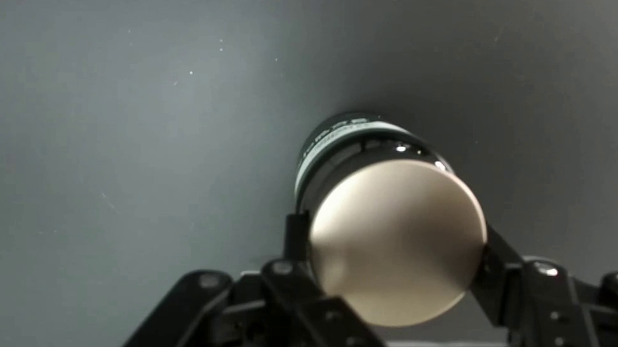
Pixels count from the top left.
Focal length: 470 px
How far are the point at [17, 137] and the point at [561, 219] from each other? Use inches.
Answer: About 12 in
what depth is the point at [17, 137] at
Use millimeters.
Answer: About 257 mm
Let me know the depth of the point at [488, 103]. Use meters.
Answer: About 0.25 m
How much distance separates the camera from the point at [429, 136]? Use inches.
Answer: About 10 in
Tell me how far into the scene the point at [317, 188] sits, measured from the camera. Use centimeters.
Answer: About 17 cm
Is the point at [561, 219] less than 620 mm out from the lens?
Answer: Yes
